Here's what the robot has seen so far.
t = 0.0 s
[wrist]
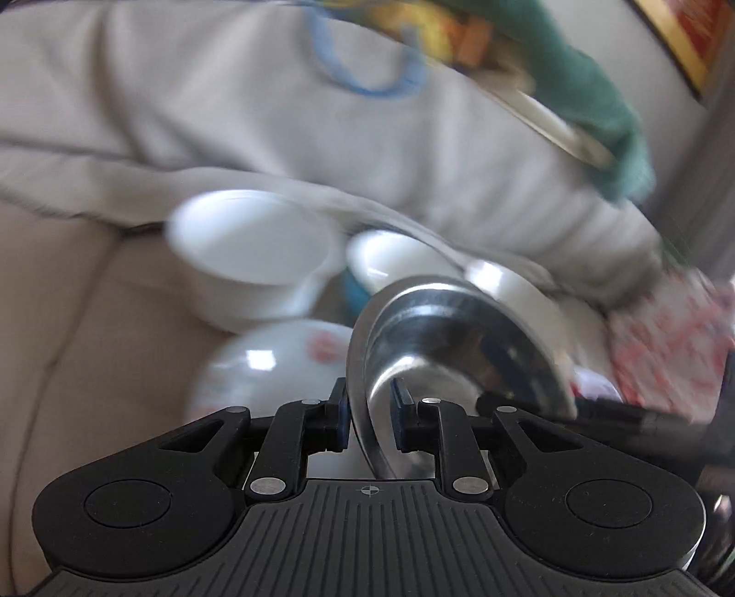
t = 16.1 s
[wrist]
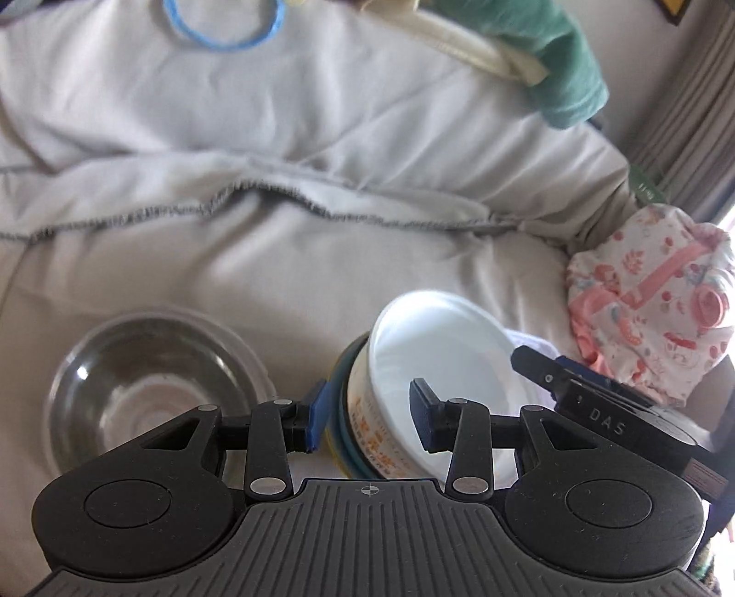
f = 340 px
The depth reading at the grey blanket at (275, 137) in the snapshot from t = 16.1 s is 17 inches.
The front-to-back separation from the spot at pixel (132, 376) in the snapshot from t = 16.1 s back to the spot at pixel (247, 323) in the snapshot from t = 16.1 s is 3 inches.
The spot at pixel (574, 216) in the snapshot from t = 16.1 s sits 25 inches from the camera.
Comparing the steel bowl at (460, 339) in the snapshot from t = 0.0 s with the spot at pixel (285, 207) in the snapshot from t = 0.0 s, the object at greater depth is the spot at pixel (285, 207) in the snapshot from t = 0.0 s.
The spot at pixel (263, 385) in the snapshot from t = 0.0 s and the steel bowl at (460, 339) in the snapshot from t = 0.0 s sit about 6 inches from each other.
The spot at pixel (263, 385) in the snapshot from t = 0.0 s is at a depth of 10 inches.
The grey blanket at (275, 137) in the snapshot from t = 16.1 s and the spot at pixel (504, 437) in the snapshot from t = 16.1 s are 18 inches apart.
